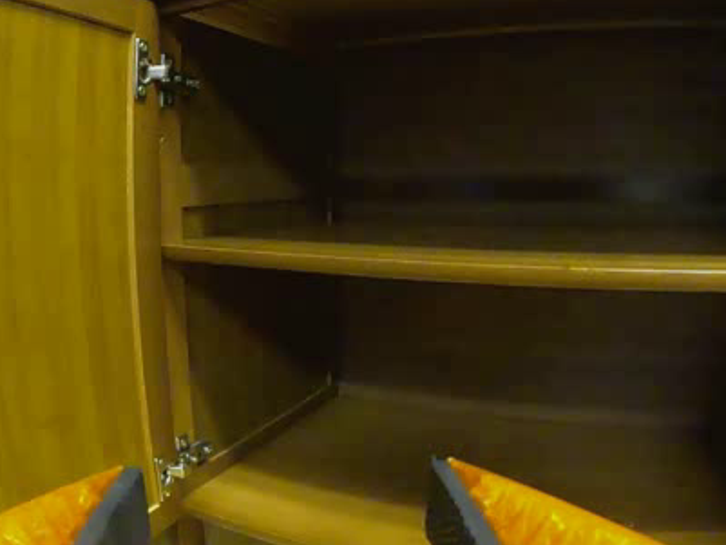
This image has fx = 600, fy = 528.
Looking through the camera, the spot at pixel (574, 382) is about 66.9 cm away.
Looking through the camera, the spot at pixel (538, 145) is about 61.7 cm away.
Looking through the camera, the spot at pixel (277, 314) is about 62.2 cm away.
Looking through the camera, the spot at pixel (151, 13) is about 38.5 cm away.
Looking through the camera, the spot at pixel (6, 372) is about 30.1 cm away.
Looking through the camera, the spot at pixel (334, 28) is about 54.8 cm away.
